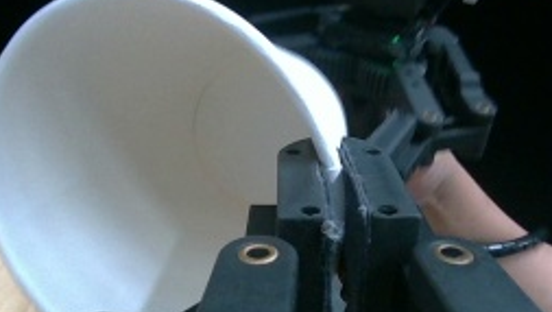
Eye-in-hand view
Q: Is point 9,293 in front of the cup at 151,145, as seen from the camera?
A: No
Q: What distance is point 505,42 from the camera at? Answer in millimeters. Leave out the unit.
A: 1048
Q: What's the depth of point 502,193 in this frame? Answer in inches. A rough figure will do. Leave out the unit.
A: 48
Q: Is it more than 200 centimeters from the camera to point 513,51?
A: No
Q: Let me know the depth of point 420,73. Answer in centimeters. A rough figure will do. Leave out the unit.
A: 19
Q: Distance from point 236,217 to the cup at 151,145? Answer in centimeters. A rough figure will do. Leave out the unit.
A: 4
